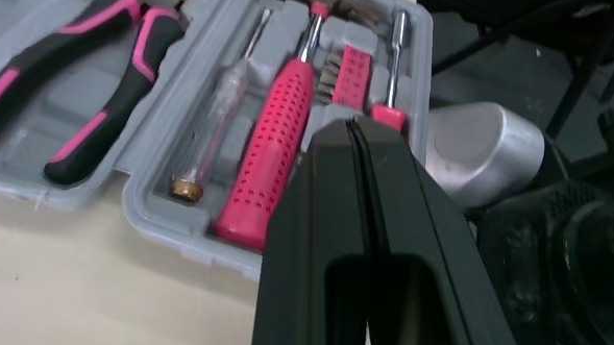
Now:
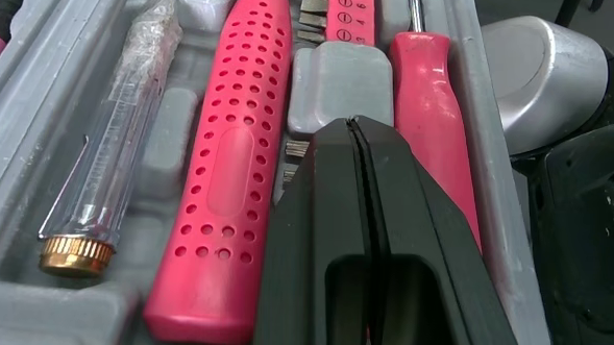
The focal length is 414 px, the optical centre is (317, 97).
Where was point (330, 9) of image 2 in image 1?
[337, 84]
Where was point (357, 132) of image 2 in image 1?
on the gripper
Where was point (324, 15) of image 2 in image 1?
[333, 87]
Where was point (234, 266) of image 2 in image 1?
[262, 212]
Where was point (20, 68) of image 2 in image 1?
[167, 93]
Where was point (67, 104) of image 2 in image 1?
[187, 116]
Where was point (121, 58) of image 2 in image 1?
[215, 95]
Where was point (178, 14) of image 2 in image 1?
[247, 73]
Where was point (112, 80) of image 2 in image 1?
[209, 106]
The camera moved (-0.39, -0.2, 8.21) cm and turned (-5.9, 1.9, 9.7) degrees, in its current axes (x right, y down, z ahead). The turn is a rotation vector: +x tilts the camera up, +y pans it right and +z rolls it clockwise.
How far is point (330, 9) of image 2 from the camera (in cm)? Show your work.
Same point in image 1: (337, 84)
Lens distortion: small
With the camera's turn undone = (337, 84) rotated by (5.9, -1.9, -9.7) degrees = (317, 39)
Disparity in y = 39 − 9 = 30 px
Pixels from centre = 39 − 97 = -58 px
Depth = (focal length × move down − pixels from centre × move ahead) ÷ disparity = (414 × (-0.2) − (-58) × 8.21) ÷ 30 = (-82.8 − (-476.18)) ÷ 30 = 393.38 ÷ 30 = 13.1 cm
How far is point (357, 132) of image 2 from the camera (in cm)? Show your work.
Same point in image 1: it moves with the camera, so can't triangulate
Depth ≈ 9.0 cm
